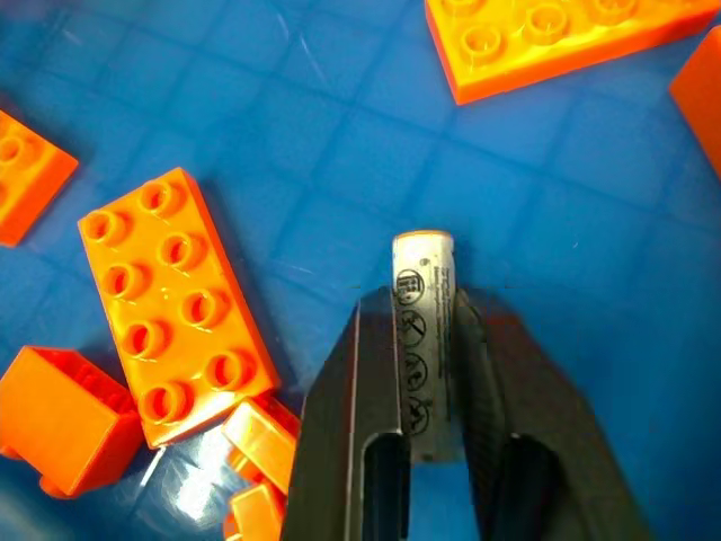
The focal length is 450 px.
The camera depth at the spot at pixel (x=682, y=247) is 10.3 cm.
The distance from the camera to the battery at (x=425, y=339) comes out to 9.4 cm.
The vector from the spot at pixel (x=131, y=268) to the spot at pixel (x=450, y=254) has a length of 7.8 cm.
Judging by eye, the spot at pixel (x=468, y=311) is 8.7 cm from the camera.
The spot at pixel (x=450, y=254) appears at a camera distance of 10.0 cm.
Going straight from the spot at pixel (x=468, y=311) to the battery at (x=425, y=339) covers 1.2 cm.
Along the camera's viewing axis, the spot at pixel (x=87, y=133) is 13.5 cm out.
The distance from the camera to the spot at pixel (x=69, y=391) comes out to 10.1 cm.
